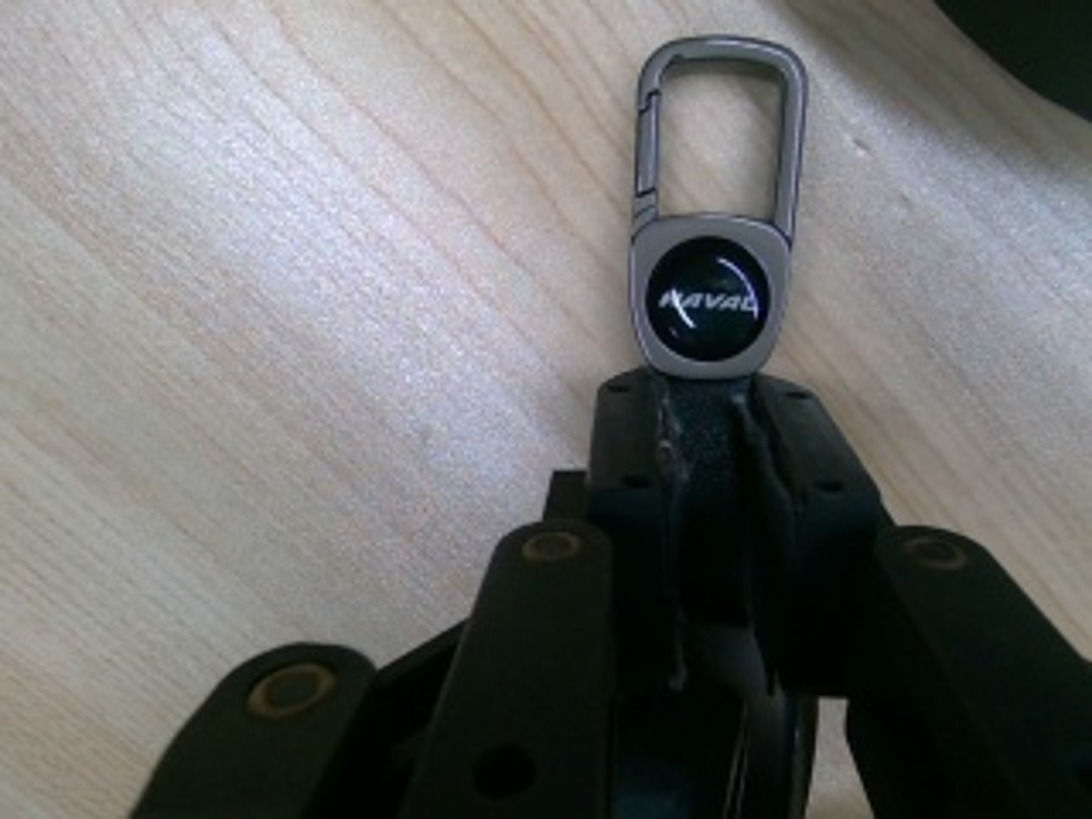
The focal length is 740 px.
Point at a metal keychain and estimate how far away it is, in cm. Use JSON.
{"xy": [708, 257], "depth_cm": 8.0}
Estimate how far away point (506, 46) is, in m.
0.097
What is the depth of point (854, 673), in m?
0.075
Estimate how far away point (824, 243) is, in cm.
10.2
